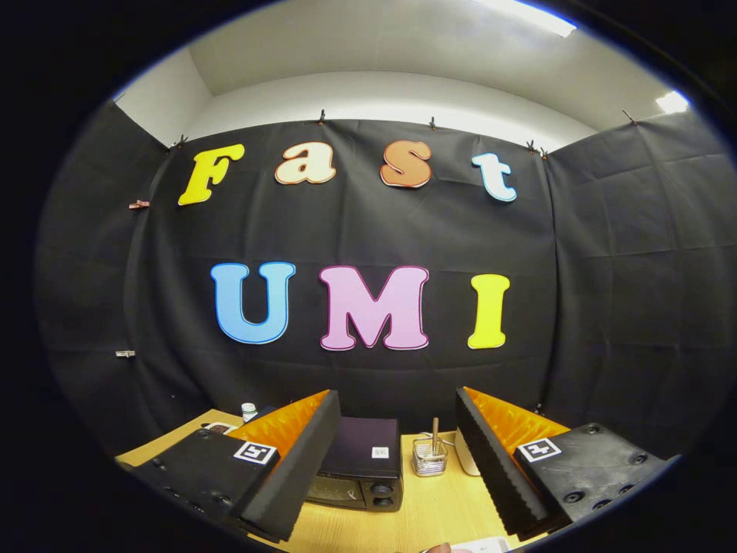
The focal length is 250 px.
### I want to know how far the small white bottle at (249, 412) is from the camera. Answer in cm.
57.8 centimetres

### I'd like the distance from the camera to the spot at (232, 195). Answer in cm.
82.4 centimetres

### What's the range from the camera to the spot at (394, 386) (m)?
0.762 metres

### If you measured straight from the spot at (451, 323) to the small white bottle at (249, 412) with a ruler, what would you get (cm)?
73.0 centimetres

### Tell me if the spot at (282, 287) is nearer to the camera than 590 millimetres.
No

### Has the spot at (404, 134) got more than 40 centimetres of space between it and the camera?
Yes

